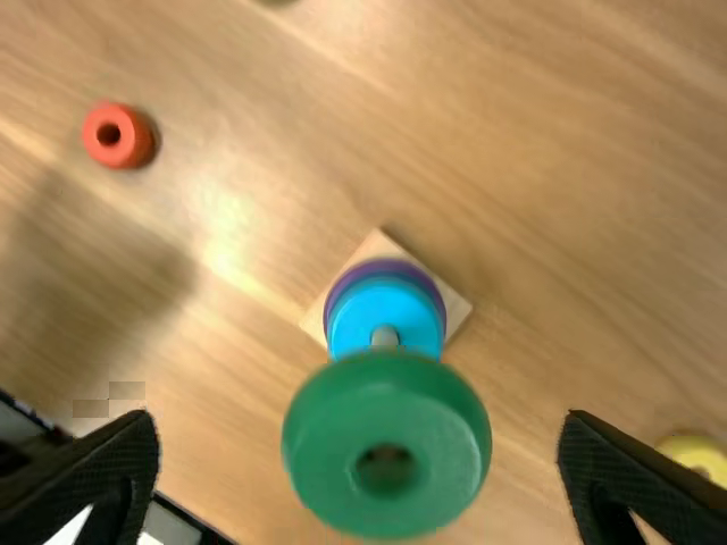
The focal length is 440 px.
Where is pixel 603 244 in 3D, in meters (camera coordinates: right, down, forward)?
(0.167, -0.020, 0.295)

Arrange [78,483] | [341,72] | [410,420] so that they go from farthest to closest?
1. [341,72]
2. [410,420]
3. [78,483]

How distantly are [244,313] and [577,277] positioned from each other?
233mm

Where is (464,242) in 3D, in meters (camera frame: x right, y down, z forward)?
(0.073, -0.022, 0.301)

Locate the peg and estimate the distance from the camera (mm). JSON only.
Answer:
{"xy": [385, 336], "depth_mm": 222}

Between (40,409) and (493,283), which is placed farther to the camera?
(40,409)

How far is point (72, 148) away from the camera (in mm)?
311

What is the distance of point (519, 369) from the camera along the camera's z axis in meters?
0.31

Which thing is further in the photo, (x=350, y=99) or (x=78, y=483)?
(x=350, y=99)

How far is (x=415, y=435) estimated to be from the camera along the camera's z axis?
11.3cm

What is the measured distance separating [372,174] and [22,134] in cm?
25.3

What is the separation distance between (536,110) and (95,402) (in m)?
0.38

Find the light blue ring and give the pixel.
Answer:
(386, 310)

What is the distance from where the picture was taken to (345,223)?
12.00 inches

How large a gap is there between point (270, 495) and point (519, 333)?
22.2cm

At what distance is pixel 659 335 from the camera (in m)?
0.30

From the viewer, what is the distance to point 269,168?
0.996 ft

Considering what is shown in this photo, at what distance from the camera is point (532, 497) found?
1.055 feet

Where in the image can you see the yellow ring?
(695, 455)

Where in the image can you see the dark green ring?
(386, 504)

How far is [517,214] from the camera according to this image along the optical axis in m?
0.30

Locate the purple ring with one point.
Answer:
[369, 269]
